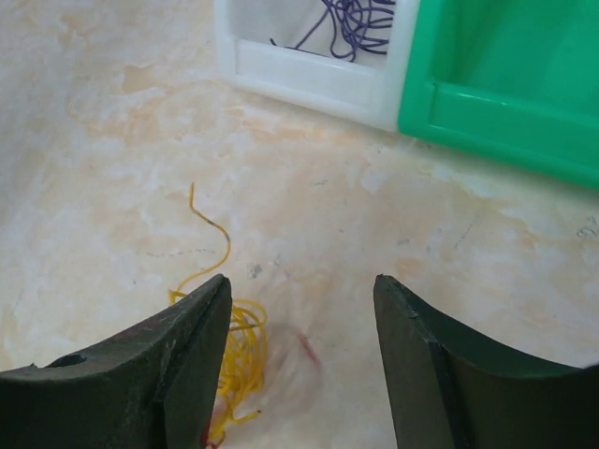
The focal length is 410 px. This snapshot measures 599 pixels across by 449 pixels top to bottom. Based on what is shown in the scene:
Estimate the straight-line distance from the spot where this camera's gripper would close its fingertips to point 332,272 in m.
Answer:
0.07

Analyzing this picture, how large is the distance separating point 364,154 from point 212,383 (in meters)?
0.16

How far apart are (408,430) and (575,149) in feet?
0.46

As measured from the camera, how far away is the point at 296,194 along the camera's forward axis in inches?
9.65

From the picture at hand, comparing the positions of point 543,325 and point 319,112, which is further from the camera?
point 319,112

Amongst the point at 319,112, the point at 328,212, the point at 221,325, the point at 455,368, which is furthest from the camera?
the point at 319,112

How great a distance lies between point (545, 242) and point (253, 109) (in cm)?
19.5

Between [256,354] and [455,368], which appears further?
[256,354]

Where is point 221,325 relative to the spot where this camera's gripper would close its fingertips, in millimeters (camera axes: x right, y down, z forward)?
(-27, 12, -16)

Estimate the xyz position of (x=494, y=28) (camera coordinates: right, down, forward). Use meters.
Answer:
(0.117, -0.117, 0.236)

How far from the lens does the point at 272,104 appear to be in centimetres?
27.5

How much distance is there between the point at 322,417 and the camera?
0.20 m

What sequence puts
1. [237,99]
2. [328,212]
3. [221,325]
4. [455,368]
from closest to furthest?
[455,368], [221,325], [328,212], [237,99]

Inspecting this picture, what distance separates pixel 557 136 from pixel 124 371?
0.18m

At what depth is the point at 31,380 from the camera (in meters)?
0.04

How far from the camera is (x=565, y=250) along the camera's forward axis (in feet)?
0.61

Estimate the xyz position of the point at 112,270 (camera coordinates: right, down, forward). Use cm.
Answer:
(-12.2, 3.0, 27.0)

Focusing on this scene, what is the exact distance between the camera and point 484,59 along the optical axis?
232 millimetres

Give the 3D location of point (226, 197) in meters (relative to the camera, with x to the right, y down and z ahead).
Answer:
(-0.046, -0.017, 0.260)

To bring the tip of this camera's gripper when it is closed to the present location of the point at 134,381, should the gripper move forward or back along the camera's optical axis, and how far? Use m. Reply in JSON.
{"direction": "back", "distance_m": 0.081}

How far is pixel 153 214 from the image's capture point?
0.901ft

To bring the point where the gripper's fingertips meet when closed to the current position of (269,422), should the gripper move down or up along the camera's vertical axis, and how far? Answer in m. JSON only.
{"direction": "down", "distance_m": 0.079}

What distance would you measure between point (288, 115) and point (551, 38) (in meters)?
0.16

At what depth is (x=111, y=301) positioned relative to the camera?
26.1 cm

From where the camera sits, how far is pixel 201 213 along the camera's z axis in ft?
0.86

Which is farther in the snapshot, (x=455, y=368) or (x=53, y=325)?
(x=53, y=325)
